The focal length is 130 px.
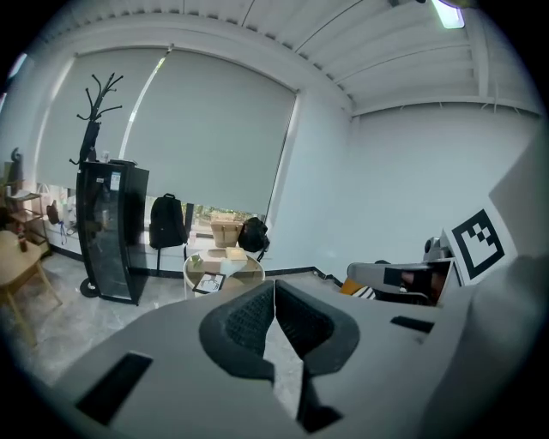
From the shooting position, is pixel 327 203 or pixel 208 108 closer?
pixel 208 108

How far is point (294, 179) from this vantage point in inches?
60.79

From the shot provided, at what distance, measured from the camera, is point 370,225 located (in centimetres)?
154.3

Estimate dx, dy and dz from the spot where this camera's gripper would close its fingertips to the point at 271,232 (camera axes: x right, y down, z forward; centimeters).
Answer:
(-4.0, 15.3, 148.5)

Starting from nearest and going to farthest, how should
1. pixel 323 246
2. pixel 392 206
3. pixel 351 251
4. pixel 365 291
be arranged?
pixel 365 291 → pixel 392 206 → pixel 351 251 → pixel 323 246

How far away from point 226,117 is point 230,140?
0.920 feet

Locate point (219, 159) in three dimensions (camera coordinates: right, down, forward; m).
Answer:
(-0.597, -0.622, 1.292)

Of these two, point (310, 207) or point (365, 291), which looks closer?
point (365, 291)

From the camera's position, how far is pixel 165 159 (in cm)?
102.8

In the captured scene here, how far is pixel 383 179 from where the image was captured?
1.441 m

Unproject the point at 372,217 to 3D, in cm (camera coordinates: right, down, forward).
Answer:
(133.7, 1.8, 152.4)

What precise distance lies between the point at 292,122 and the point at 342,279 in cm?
239.2

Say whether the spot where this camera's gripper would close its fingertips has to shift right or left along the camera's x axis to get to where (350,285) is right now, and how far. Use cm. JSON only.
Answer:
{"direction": "right", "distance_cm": 71.9}

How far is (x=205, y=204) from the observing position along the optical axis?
133.8 cm

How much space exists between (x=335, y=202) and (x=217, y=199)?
5.813 ft

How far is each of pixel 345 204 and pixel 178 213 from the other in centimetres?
220.9

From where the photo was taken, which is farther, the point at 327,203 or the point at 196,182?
the point at 327,203

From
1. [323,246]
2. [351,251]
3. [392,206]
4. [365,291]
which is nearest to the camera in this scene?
[365,291]

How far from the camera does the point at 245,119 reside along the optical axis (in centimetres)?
130.7

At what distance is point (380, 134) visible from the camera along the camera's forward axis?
4.738 ft

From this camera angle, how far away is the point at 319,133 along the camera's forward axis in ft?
5.137

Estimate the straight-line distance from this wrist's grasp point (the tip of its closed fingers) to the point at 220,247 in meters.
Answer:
1.415

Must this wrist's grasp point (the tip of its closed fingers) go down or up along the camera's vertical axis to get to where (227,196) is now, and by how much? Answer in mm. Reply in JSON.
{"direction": "up", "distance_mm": 275}

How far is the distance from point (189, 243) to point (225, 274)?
26.55 inches

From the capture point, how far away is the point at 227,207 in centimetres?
146.5

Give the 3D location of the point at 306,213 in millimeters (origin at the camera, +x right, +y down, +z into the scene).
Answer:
(446, -42, 1755)

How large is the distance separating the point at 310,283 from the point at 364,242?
97.7cm
